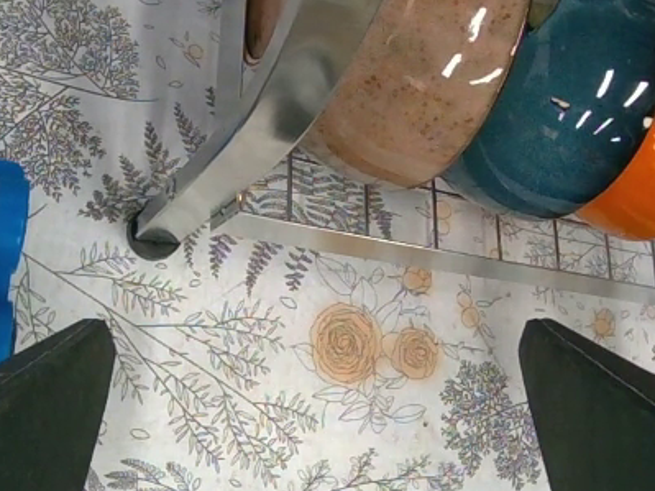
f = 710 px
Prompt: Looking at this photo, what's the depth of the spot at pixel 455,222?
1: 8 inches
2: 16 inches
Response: 2

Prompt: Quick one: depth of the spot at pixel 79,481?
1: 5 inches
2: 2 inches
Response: 1

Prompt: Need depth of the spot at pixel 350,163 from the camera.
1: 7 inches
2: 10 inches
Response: 2

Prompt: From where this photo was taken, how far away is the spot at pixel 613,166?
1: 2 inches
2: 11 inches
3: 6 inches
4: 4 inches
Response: 2

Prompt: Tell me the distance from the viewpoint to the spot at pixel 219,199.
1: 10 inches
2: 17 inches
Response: 1

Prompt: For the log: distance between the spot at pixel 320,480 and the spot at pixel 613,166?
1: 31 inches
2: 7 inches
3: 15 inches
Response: 2

